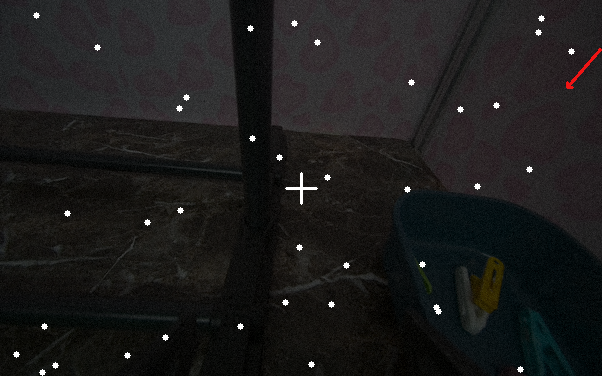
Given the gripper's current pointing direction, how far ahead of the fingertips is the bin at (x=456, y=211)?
12.7 cm

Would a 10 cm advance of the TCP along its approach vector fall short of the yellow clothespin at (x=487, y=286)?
No

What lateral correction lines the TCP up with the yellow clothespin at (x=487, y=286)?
Right: 16.3 cm

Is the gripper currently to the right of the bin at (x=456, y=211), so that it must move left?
No

